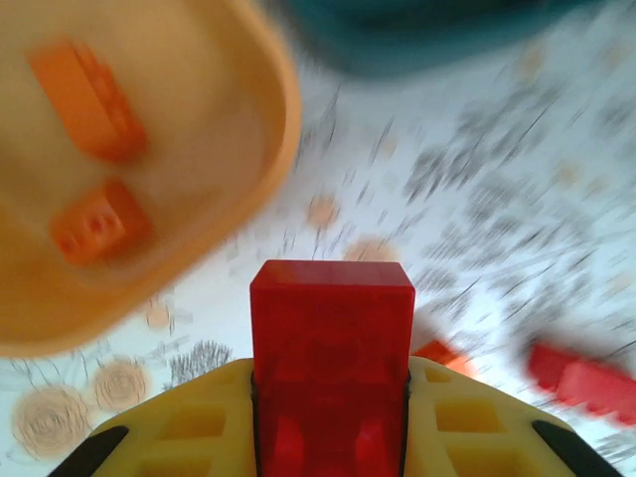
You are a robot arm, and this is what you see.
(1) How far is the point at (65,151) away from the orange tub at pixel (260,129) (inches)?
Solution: They're about 4.0 in apart.
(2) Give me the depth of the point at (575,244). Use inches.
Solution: Estimated at 8.3 in.
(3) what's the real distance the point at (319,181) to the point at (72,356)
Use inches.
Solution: I'd say 6.4 in.
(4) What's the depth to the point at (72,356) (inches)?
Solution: It's roughly 8.1 in from the lens.
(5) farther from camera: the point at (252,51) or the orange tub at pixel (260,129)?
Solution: That would be the orange tub at pixel (260,129).
